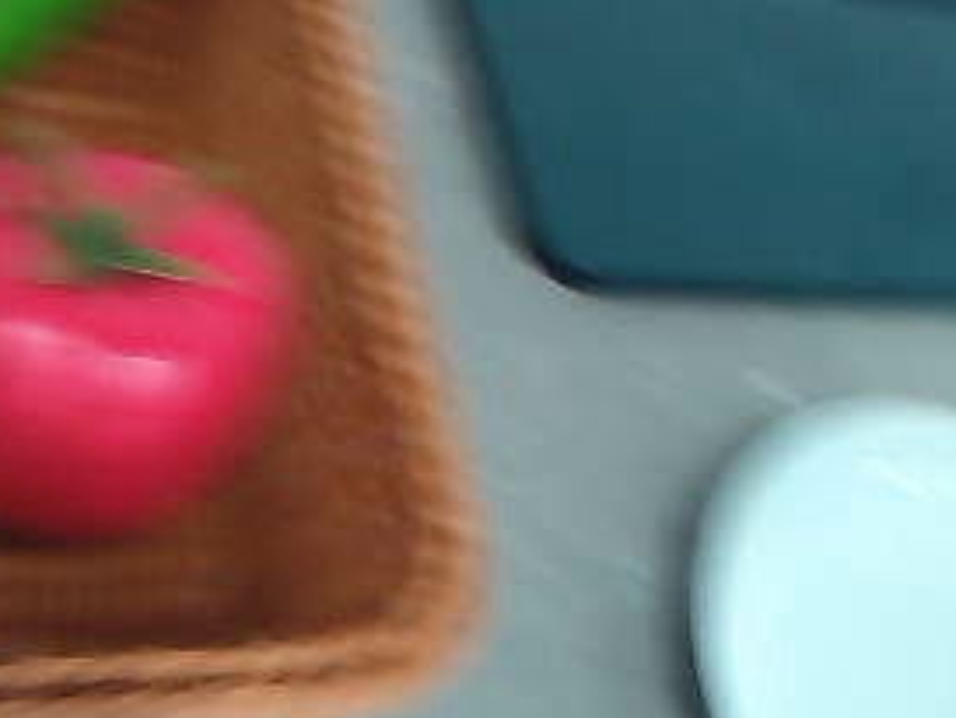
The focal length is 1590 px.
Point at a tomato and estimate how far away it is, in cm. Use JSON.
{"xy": [82, 323], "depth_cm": 29.2}
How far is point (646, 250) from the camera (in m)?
0.481
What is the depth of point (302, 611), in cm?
33.9
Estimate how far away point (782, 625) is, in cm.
42.1
